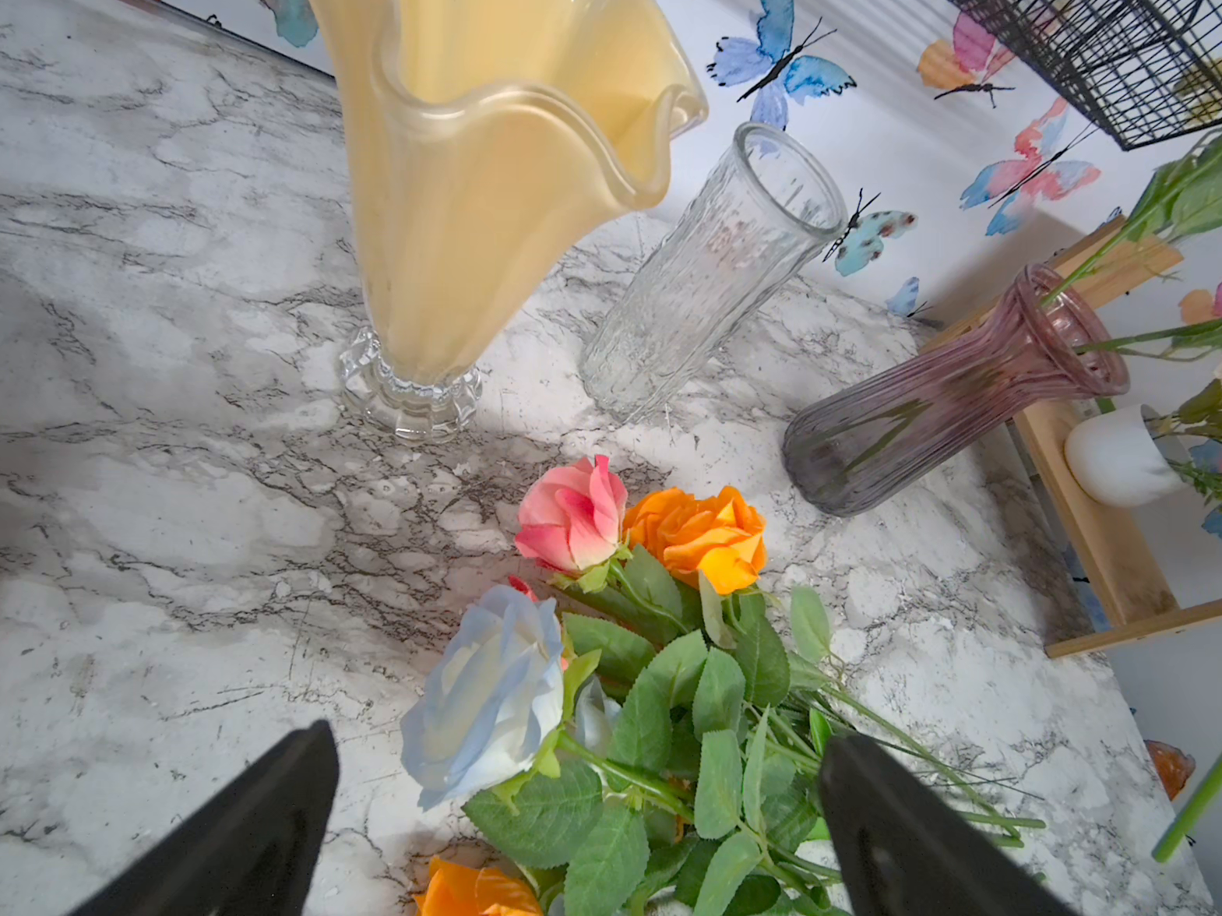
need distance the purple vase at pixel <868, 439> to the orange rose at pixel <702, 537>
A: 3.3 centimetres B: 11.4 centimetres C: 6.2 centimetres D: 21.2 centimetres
D: 21.2 centimetres

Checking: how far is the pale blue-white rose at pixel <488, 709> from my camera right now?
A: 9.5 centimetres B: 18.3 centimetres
B: 18.3 centimetres

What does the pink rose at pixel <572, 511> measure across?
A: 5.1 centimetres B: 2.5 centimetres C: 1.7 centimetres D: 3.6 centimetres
A: 5.1 centimetres

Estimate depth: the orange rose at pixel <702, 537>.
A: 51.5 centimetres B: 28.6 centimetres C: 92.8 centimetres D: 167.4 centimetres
B: 28.6 centimetres

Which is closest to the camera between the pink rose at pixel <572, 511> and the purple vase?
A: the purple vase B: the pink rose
B: the pink rose

